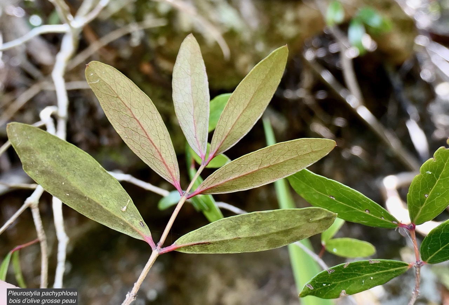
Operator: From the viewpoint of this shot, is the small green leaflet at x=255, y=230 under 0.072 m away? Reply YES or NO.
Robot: NO
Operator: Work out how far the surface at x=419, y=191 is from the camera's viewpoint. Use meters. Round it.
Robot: 0.11 m
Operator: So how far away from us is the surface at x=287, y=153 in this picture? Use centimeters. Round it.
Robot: 11 cm
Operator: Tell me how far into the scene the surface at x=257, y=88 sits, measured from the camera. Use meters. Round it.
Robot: 0.11 m
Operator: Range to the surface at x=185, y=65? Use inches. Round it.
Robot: 5 in
